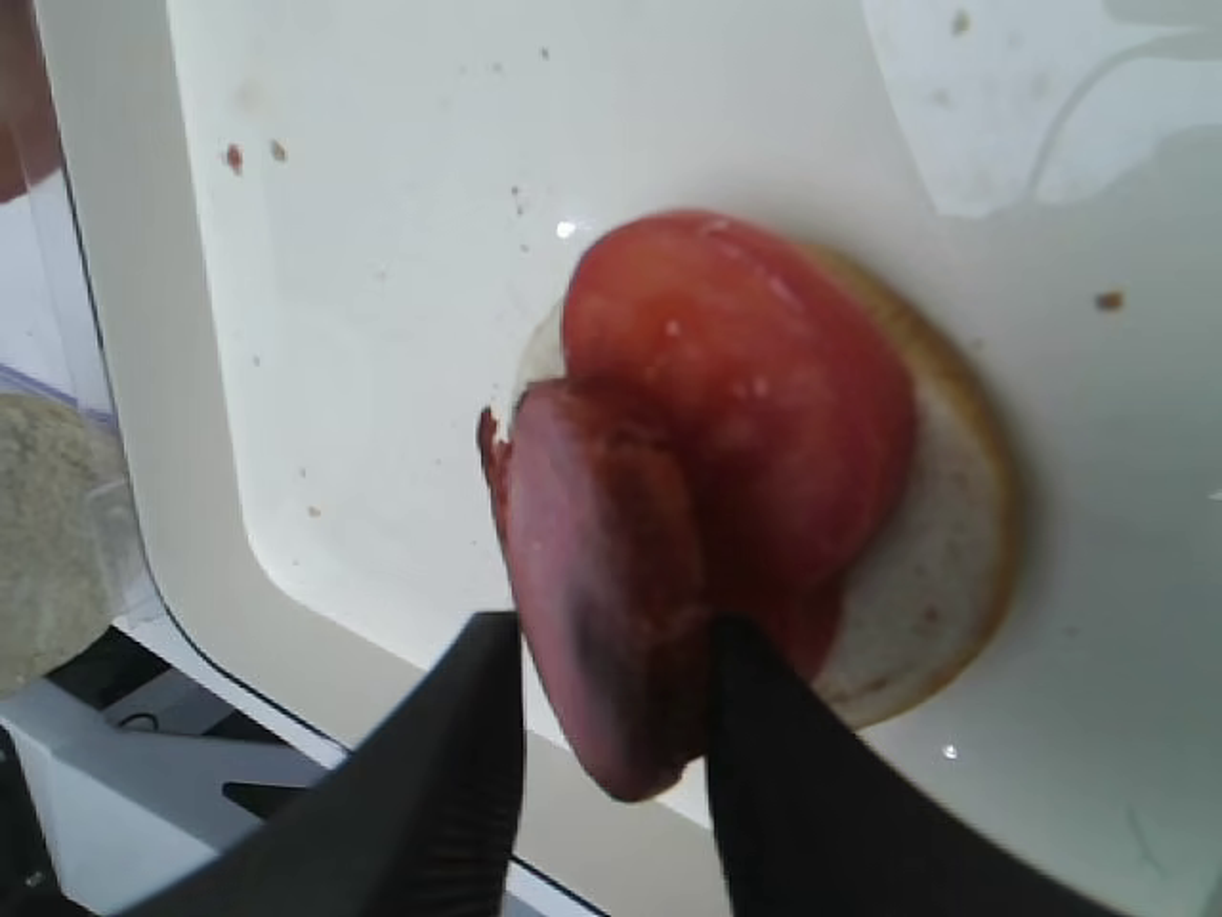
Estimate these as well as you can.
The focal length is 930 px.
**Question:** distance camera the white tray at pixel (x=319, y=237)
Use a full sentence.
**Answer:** The camera sees the white tray at pixel (x=319, y=237) at a depth of 200 mm.

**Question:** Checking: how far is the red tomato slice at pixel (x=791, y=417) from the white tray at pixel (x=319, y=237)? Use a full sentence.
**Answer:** The red tomato slice at pixel (x=791, y=417) and the white tray at pixel (x=319, y=237) are 122 mm apart.

